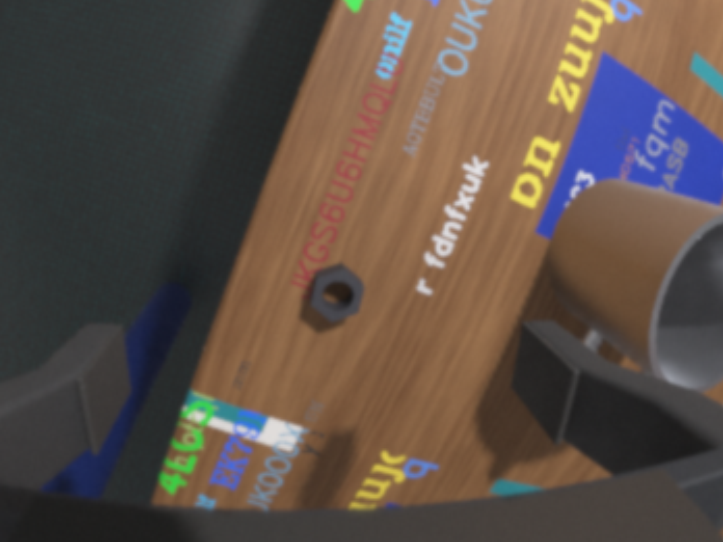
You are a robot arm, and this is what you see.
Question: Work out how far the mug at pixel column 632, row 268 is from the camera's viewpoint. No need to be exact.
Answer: 0.16 m

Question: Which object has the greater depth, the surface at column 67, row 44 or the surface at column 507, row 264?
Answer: the surface at column 67, row 44

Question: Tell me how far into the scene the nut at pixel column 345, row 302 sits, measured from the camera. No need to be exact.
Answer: 0.21 m

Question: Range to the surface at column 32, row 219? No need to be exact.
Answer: 1.01 m

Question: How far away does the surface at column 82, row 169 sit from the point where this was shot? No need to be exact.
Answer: 0.99 m

